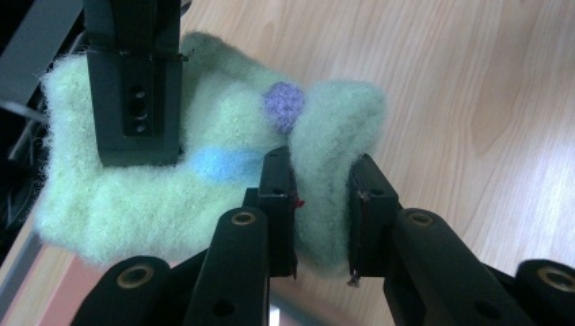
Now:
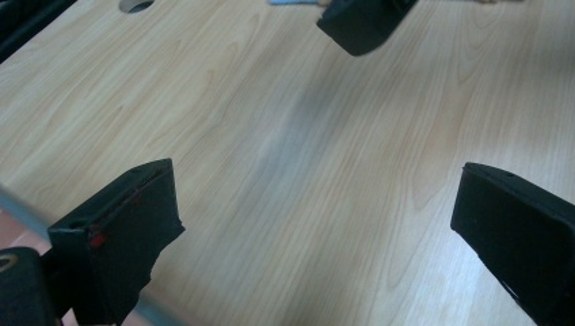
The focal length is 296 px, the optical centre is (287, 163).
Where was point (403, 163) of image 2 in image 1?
[459, 109]
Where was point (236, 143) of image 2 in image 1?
hidden
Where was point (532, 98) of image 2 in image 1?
out of view
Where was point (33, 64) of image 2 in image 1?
hidden
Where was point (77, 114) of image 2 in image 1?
hidden
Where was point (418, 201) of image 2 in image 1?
[480, 147]
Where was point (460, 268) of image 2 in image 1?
[535, 209]
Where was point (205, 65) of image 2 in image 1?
[247, 53]
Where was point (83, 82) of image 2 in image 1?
hidden
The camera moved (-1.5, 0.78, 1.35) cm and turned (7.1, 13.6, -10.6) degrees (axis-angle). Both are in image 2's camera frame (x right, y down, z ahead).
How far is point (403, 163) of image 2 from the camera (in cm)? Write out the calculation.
Same point in image 1: (459, 109)
Lens distortion: small
With the camera's turn undone = (459, 109) rotated by (-7.1, -13.6, 10.6) degrees = (377, 173)
Parallax in x = 377 - 403 = -26 px
Pixels from centre = 377 - 287 = 90 px
Depth = (focal length × move right - pixels from centre × move ahead) / parallax = (296 × (-1.5) - 90 × 1.35) / (-26) = (-444 - 121.5) / (-26) = -565.5 / (-26) = 21.8 cm
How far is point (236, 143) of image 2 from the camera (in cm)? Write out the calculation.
Same point in image 1: hidden, so can't triangulate
Estimated depth ≈ 25.4 cm
